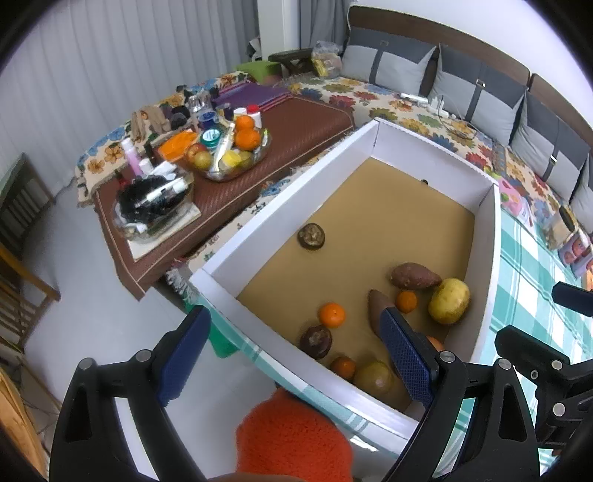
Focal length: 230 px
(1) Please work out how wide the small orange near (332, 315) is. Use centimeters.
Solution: 3.4 cm.
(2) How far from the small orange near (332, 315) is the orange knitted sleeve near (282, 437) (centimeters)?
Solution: 16.1 cm.
